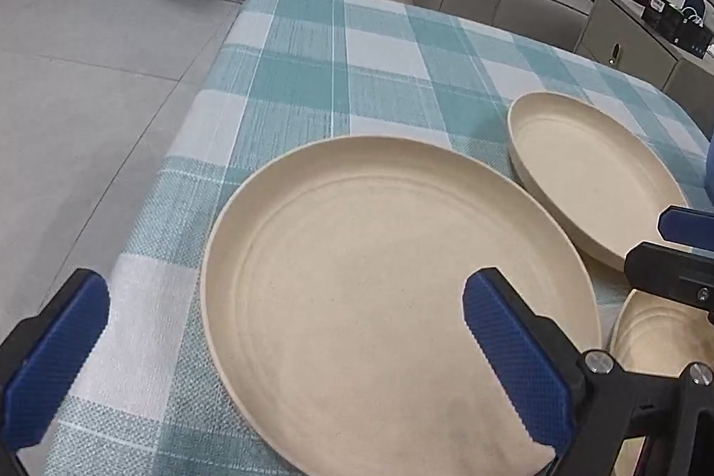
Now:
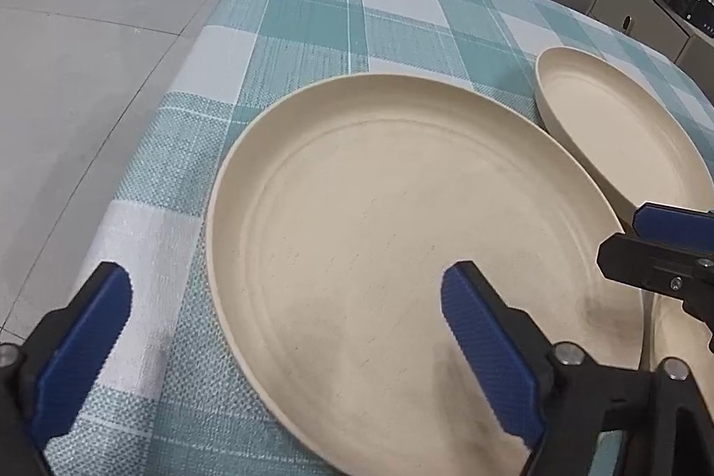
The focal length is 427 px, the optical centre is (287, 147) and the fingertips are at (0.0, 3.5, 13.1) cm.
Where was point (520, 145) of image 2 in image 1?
[490, 194]
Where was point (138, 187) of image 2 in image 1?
[143, 243]
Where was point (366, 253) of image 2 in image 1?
[345, 296]
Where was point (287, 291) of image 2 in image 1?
[273, 330]
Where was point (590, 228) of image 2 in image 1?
[554, 268]
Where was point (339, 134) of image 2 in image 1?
[321, 192]
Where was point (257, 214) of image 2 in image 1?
[246, 265]
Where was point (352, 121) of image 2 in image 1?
[332, 180]
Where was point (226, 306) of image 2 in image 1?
[218, 343]
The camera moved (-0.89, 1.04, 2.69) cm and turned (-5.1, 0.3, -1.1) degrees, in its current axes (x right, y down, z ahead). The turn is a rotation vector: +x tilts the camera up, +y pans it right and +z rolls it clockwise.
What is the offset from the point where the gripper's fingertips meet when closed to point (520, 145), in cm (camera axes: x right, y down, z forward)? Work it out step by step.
In image 1: (490, 194)
Lens distortion: too large to triangulate
Estimated depth ≈ 20.8 cm
Right of the camera ≈ 12.7 cm
Down from the camera ≈ -0.1 cm
From the fingertips = (right, down, depth) − fingertips = (12.7, -0.1, 20.8) − (0.0, 3.5, 13.1) = (12.7, -3.6, 7.7) cm
Between the fingers? no
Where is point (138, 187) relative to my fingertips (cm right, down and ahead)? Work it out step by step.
In image 1: (143, 243)
Lens distortion: too large to triangulate
Estimated depth ≈ 17.3 cm
Right of the camera ≈ -6.3 cm
Down from the camera ≈ 1.7 cm
From the fingertips = (right, down, depth) − fingertips = (-6.3, 1.7, 17.3) − (0.0, 3.5, 13.1) = (-6.3, -1.8, 4.2) cm
Between the fingers? no
